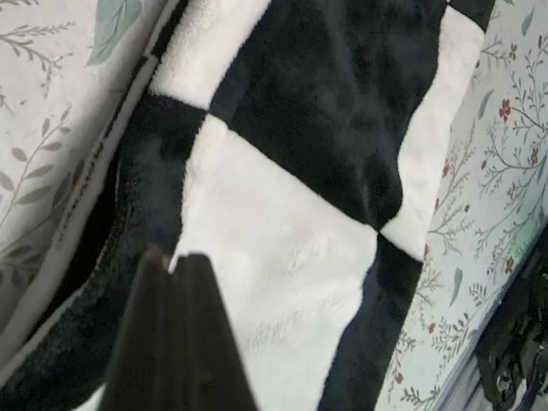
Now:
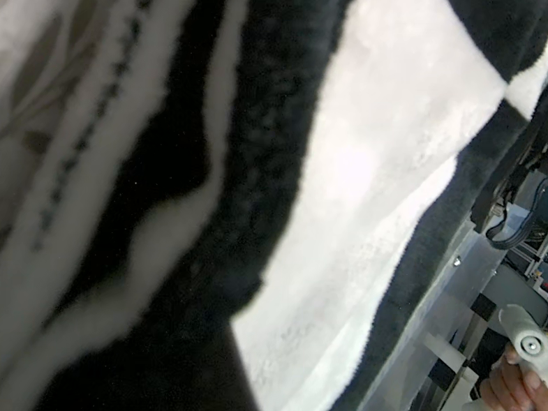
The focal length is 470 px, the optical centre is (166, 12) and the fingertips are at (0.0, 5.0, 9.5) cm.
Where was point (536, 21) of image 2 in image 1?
[361, 179]
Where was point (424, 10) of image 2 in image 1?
[253, 165]
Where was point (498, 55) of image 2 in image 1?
[335, 199]
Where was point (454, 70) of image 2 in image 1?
[305, 208]
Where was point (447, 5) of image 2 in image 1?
[273, 164]
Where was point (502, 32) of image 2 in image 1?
[329, 184]
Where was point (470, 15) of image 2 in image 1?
[296, 171]
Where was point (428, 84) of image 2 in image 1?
[285, 215]
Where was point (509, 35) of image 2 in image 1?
[335, 186]
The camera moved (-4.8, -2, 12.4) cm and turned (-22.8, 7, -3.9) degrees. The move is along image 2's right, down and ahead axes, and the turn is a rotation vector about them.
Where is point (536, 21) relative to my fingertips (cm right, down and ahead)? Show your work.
Same point in image 1: (361, 179)
Lens distortion: small
Without the rotation = (361, 179) rotated by (22.8, -7, 3.9) degrees = (282, -8)
Shift in x = 282 - 536 = -254 px
Pixels from centre = 282 - 166 = 116 px
Depth = (focal length * move right - pixels from centre * move ahead) / shift = (470 * (-4.8) - 116 * 12.4) / (-254) = (-2256 - 1438.4) / (-254) = -3694.4 / (-254) = 14.5 cm
Right of the camera = (x - centre x) * depth / focal length = (536 - 166) * 14.5 / 470 = 11.4 cm
Down from the camera = (y - centre y) * depth / focal length = (21 - 12) * 14.5 / 470 = 0.3 cm
Offset = (right, down, depth) - fingertips = (11.4, 0.3, 14.5) - (0.0, 5.0, 9.5) = (11.4, -4.7, 5.0) cm
Between the fingers? no
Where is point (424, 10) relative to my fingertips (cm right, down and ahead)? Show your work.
Same point in image 1: (253, 165)
Lens distortion: small
Without the rotation = (253, 165) rotated by (22.8, -7, 3.9) degrees = (188, -25)
Shift in x = 188 - 424 = -236 px
Pixels from centre = 188 - 166 = 22 px
Depth = (focal length * move right - pixels from centre * move ahead) / shift = (470 * (-4.8) - 22 * 12.4) / (-236) = (-2256 - 272.8) / (-236) = -2528.8 / (-236) = 10.7 cm
Right of the camera = (x - centre x) * depth / focal length = (424 - 166) * 10.7 / 470 = 5.9 cm
Down from the camera = (y - centre y) * depth / focal length = (10 - 12) * 10.7 / 470 = 0.0 cm
Offset = (right, down, depth) - fingertips = (5.9, 0.0, 10.7) - (0.0, 5.0, 9.5) = (5.9, -5.0, 1.2) cm
Between the fingers? no
